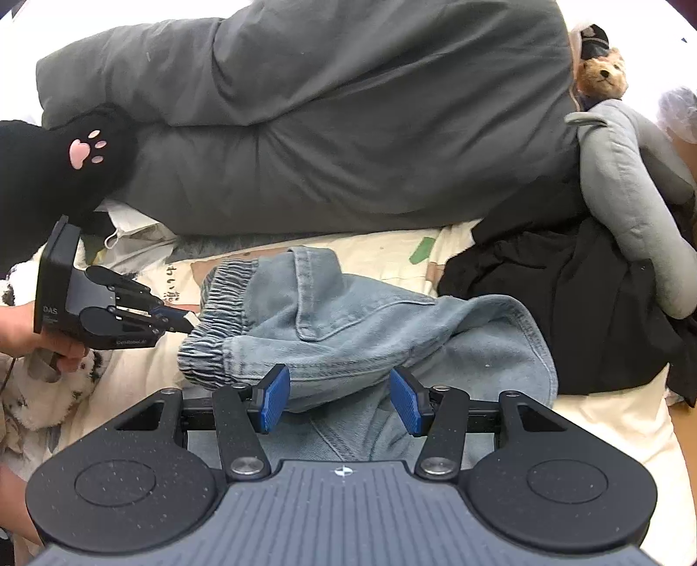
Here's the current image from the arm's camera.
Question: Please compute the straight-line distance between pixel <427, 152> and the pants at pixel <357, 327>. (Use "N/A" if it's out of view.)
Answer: Somewhere around 23.6 cm.

